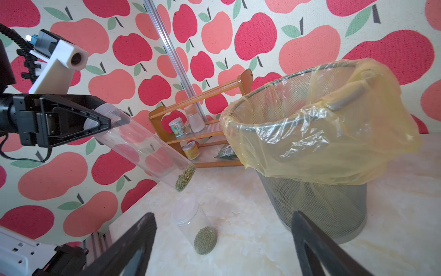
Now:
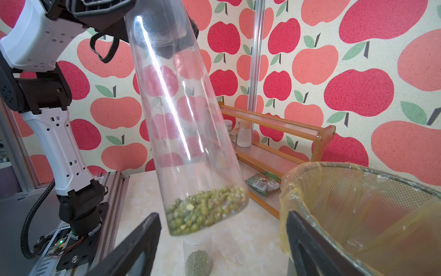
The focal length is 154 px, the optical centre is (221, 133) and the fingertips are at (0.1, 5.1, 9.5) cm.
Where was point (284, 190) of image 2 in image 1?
[222, 123]
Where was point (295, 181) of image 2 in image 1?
[227, 114]
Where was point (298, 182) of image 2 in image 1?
[232, 115]
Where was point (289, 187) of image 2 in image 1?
[224, 119]
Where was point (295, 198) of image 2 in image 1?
[230, 122]
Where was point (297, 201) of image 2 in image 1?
[232, 123]
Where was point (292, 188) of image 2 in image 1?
[226, 119]
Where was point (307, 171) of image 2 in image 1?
[238, 106]
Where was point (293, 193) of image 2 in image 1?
[227, 121]
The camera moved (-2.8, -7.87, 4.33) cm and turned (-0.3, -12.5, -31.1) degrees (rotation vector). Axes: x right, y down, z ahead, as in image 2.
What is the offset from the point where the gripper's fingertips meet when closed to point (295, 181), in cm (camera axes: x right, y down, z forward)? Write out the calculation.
Same point in image 1: (227, 114)
Lens distortion: small, but non-square pixels can throw off triangulation
Estimated depth ≈ 24.7 cm
Right of the camera ≈ 11.8 cm
Down from the camera ≈ 7.2 cm
From the fingertips = (right, down, depth) − fingertips = (11.8, 7.2, 24.7) − (0.1, 5.1, 9.5) = (11.7, 2.1, 15.2) cm
Between the fingers? no
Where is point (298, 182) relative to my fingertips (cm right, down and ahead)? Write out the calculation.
Same point in image 1: (232, 115)
Lens distortion: small, but non-square pixels can throw off triangulation
Estimated depth ≈ 26.2 cm
Right of the camera ≈ 13.1 cm
Down from the camera ≈ 7.8 cm
From the fingertips = (right, down, depth) − fingertips = (13.1, 7.8, 26.2) − (0.1, 5.1, 9.5) = (13.0, 2.7, 16.7) cm
Between the fingers? no
